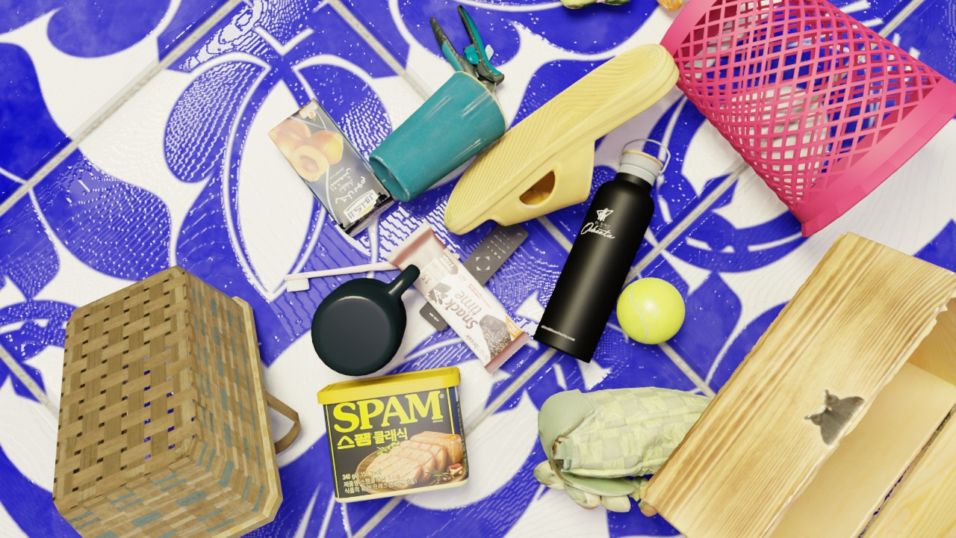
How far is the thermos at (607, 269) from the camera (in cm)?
68.2
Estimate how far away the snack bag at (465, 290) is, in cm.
68.5
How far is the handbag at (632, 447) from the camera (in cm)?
64.7
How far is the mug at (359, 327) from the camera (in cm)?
65.3
